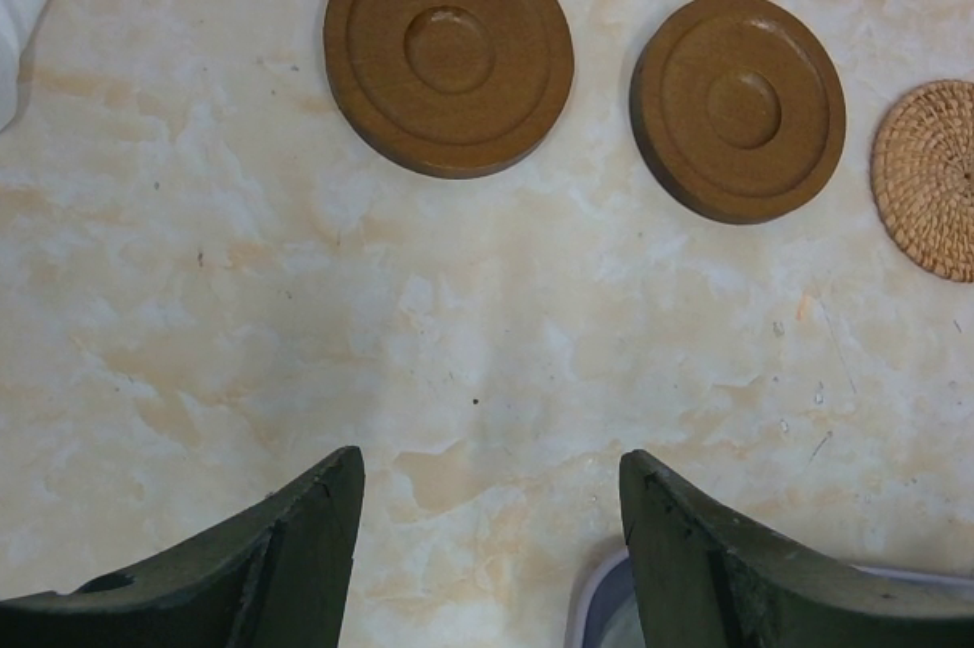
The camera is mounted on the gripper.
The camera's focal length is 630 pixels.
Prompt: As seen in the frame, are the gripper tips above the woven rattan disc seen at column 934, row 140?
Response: No.

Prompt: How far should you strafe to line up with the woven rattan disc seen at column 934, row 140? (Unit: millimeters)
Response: Right: 228 millimeters.

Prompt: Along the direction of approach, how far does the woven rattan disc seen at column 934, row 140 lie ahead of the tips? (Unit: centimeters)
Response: 22.5 centimeters.

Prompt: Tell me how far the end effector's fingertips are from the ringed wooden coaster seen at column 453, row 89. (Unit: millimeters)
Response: 196 millimeters.

